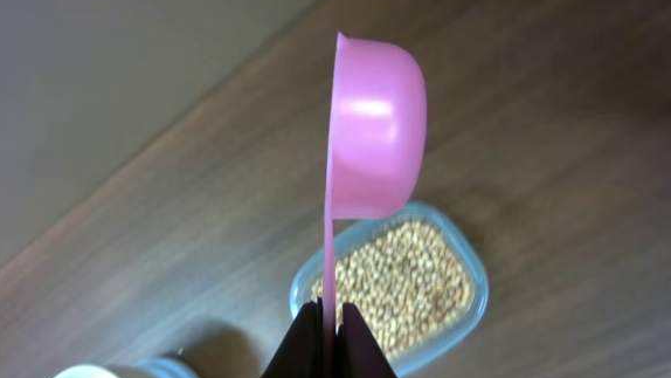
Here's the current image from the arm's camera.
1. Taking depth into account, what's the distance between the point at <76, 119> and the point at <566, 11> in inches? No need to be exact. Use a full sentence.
The point at <76, 119> and the point at <566, 11> sit about 22 inches from each other.
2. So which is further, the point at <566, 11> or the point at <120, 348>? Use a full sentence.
Of the point at <566, 11> and the point at <120, 348>, the one sitting further away is the point at <120, 348>.
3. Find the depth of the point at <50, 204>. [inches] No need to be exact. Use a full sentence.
The point at <50, 204> appears at a camera distance of 21 inches.
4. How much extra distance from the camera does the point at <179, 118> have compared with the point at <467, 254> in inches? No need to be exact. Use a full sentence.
Measured from the camera, the point at <179, 118> sits behind the point at <467, 254> by 9 inches.
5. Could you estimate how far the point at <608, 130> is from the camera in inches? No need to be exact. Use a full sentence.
The distance between the lens and the point at <608, 130> is 14 inches.
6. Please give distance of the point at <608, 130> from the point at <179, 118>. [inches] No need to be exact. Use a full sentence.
The direct distance between the point at <608, 130> and the point at <179, 118> works out to 20 inches.
